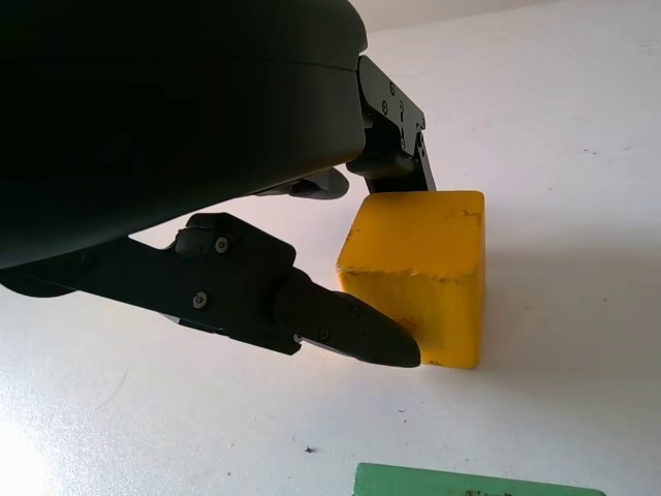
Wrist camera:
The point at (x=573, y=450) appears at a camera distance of 14 centimetres.
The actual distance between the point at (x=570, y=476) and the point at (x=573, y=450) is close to 1 centimetre.
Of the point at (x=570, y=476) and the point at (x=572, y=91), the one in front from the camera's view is the point at (x=570, y=476).
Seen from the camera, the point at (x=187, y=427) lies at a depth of 18 centimetres.
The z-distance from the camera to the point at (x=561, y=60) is 37 centimetres.
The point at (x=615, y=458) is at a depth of 13 centimetres.
